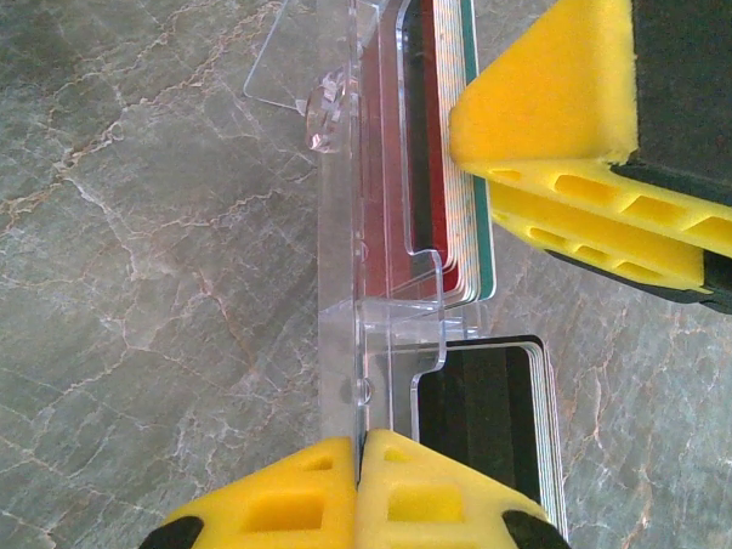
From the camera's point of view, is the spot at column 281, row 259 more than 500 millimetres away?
no
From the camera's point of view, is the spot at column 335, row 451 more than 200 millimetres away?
no
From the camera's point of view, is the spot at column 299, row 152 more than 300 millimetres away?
no
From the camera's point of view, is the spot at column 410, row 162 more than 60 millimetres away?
yes
